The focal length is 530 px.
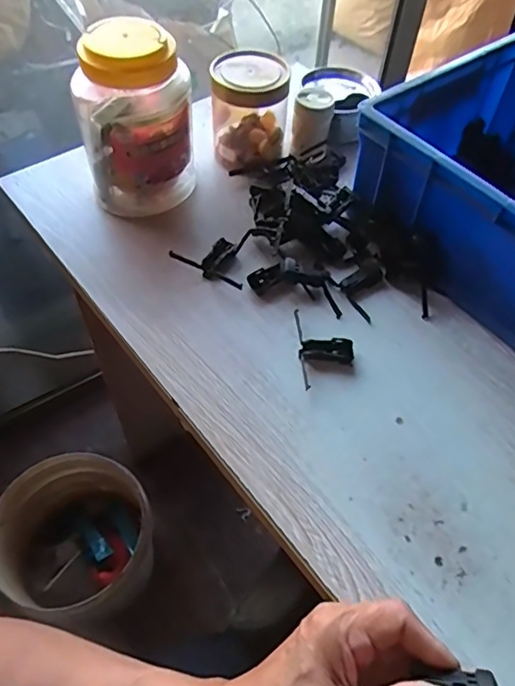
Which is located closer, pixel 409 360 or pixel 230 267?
pixel 409 360

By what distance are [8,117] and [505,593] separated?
1131mm

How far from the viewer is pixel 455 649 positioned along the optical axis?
1.159ft

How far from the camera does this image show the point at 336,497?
16.20 inches

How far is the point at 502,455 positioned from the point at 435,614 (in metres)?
0.14

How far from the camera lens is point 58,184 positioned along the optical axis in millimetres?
609

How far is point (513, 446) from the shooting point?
1.446ft

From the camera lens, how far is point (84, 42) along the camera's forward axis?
1.537ft

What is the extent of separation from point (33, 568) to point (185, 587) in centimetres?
29.2

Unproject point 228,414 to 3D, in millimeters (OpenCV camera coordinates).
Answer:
(-25, 61, 447)

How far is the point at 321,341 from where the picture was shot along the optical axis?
1.572 feet

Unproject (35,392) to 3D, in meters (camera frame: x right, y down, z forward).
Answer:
(-0.502, 0.112, 1.195)

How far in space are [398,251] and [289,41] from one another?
219.3cm

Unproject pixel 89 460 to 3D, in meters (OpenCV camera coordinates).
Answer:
(-0.307, 0.216, 0.970)

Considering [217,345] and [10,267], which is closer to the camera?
[217,345]

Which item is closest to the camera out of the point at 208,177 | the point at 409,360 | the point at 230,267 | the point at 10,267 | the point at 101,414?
the point at 409,360

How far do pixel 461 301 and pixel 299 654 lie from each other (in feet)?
1.16

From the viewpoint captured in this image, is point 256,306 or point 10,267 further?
point 10,267

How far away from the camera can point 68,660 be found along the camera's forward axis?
13.03 inches

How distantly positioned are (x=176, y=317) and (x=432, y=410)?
24.8cm

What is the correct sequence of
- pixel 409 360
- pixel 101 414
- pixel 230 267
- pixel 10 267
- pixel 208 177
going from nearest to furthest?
pixel 409 360, pixel 230 267, pixel 208 177, pixel 10 267, pixel 101 414

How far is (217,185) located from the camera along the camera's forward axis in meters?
0.62

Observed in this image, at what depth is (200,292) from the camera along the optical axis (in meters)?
0.53
